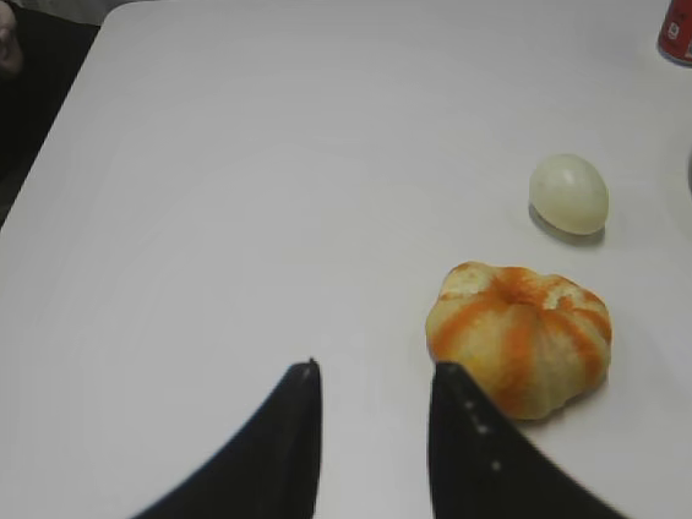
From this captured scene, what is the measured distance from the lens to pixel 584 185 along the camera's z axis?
0.371m

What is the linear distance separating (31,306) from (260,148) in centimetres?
19.8

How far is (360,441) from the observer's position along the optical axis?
1.081 feet

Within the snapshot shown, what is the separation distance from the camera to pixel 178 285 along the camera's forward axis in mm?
405

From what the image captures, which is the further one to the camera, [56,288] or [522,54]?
[522,54]

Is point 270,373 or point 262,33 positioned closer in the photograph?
point 270,373

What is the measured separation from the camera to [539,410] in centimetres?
30.6

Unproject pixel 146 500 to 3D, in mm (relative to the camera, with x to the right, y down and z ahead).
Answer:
(-103, 124, 319)

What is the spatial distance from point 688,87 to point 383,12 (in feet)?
0.925

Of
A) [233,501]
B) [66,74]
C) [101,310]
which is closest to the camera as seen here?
[233,501]

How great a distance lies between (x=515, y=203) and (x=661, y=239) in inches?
3.76

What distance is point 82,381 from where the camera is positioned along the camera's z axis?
1.213ft

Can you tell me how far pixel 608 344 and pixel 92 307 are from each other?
315 mm

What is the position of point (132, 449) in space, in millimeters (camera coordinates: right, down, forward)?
(-118, 105, 341)

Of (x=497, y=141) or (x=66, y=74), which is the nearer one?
(x=497, y=141)

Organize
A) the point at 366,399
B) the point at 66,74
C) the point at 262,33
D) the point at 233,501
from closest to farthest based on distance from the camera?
the point at 233,501 → the point at 366,399 → the point at 262,33 → the point at 66,74

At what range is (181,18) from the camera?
61.7cm

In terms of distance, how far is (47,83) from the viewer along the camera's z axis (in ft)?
2.595

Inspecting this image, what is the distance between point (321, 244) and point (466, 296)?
4.88 inches

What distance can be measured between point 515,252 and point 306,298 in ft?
0.460

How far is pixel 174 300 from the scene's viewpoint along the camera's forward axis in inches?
15.68

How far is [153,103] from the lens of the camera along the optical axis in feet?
1.750

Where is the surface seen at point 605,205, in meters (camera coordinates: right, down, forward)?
(0.163, -0.034, 0.375)
